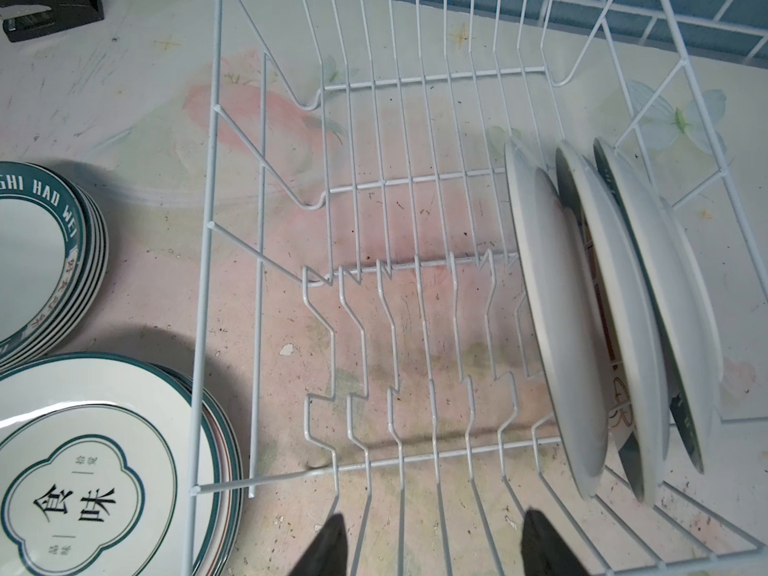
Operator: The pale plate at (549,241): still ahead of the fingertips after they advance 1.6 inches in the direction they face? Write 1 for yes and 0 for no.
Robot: 1
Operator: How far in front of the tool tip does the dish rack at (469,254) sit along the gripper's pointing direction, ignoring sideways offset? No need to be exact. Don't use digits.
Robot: Ten inches.
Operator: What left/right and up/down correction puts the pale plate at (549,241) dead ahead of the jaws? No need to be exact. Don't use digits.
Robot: Right two inches, up two inches.
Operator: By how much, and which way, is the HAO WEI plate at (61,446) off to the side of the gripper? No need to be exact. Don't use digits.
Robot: Left eleven inches.
